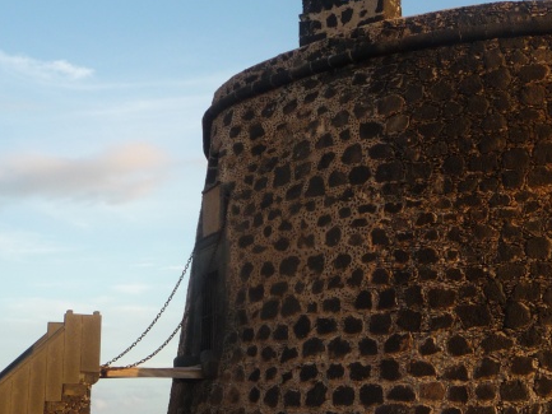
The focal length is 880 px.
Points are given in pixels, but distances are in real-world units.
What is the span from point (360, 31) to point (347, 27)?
1277mm

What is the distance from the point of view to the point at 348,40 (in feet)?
31.9

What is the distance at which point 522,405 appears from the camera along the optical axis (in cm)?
789

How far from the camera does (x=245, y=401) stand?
956 cm

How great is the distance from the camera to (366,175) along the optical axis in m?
9.25

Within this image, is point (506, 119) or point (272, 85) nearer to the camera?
point (506, 119)

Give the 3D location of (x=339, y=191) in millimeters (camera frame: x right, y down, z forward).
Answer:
(683, -164, 9390)

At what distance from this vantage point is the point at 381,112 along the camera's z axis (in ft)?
30.8

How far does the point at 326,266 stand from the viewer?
924 centimetres

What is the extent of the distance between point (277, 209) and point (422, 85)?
84.7 inches

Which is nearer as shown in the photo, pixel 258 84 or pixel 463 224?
pixel 463 224

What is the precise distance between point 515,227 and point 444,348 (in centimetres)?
136

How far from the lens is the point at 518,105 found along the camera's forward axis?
29.0ft

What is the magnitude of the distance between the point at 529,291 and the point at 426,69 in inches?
104

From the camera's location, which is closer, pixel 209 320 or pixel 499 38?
pixel 499 38

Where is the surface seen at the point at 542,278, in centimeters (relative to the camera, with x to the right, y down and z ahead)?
(252, 68, 822)

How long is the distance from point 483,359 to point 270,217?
307 centimetres

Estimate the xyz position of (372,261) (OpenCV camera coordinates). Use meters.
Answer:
(0.99, 0.56, 8.91)

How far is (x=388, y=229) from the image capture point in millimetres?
8941

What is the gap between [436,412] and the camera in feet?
26.7

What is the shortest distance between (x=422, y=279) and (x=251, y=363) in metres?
2.24
